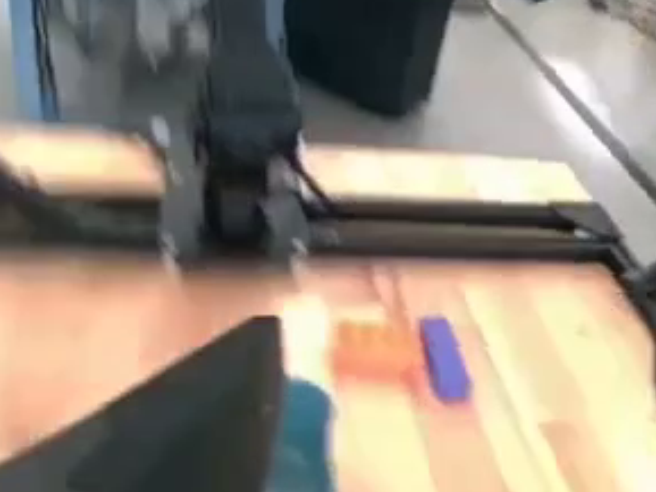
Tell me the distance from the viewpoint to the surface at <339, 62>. roughly 255 cm
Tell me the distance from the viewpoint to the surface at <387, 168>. roughly 78 cm
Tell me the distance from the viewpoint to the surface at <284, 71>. roughly 58 cm
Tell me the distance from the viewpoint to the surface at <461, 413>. roughly 53 cm
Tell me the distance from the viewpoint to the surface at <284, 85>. roughly 58 cm
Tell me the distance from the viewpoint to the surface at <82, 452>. roughly 7 cm
